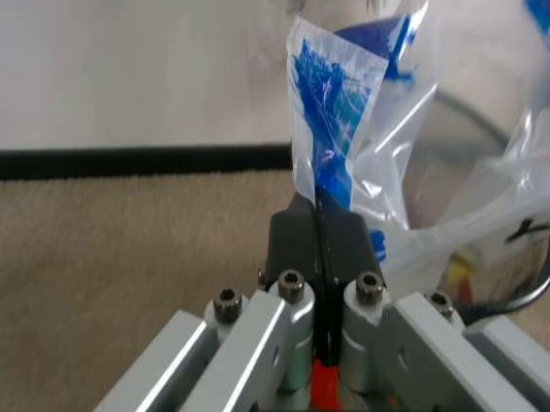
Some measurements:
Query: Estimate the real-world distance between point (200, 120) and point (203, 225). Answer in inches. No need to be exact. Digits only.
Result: 6
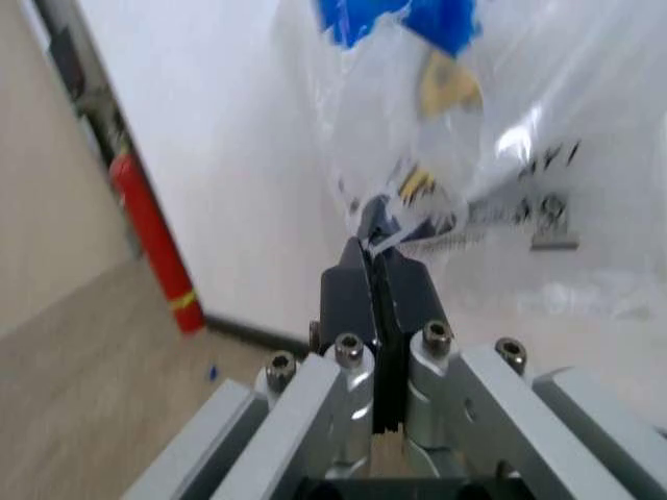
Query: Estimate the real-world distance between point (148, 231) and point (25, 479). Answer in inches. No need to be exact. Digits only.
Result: 21
